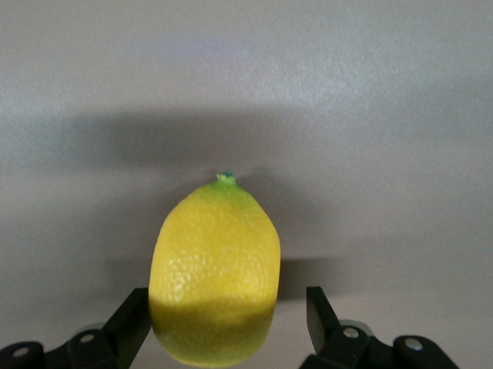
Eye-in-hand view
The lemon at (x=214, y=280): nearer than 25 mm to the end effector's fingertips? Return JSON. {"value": false}
